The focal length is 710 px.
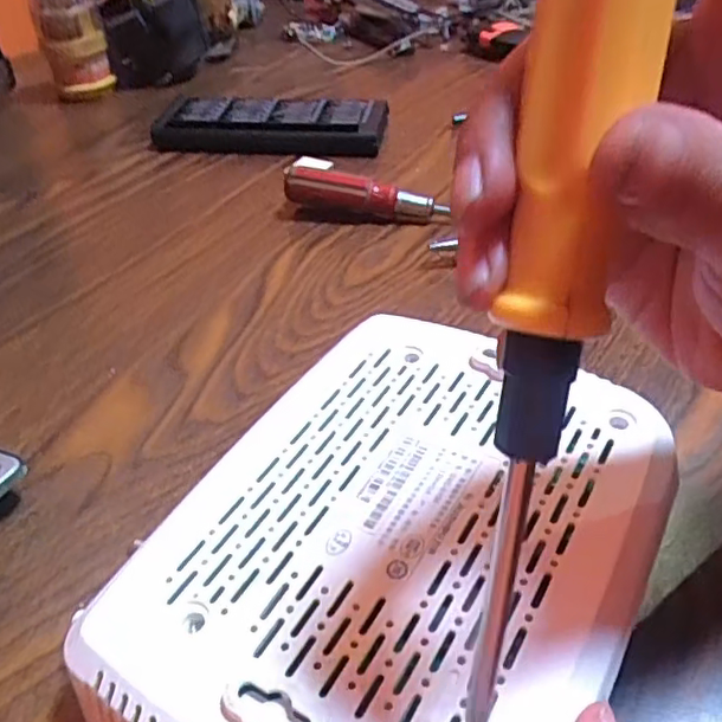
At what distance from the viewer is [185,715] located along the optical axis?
0.166 meters

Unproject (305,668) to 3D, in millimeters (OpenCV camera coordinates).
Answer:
(-13, 75, 172)

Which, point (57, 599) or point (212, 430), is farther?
point (212, 430)

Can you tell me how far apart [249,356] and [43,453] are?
0.092 meters

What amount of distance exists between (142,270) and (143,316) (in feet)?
0.131

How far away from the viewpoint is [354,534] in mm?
202

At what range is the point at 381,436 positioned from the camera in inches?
9.08

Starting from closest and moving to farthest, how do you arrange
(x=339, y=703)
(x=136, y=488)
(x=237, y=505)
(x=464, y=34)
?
(x=339, y=703) < (x=237, y=505) < (x=136, y=488) < (x=464, y=34)

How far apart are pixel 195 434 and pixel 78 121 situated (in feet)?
1.239

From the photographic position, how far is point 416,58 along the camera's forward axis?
23.12 inches

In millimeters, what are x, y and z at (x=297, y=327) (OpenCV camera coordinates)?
(-30, -16, 332)

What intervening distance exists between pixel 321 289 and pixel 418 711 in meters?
0.225

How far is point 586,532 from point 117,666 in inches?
5.04

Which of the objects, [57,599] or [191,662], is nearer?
[191,662]

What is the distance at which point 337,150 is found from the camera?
1.513 feet

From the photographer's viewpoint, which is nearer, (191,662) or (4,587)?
(191,662)

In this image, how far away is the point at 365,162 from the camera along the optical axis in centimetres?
45.9

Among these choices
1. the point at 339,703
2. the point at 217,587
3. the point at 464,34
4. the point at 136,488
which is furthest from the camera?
the point at 464,34

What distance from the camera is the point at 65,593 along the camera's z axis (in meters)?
0.228

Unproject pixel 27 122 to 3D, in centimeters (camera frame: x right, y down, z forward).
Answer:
(-25.5, -18.3, 54.2)

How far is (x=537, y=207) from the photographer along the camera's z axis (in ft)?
0.371

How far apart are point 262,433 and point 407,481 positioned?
2.14 inches

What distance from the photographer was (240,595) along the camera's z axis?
18.9 cm
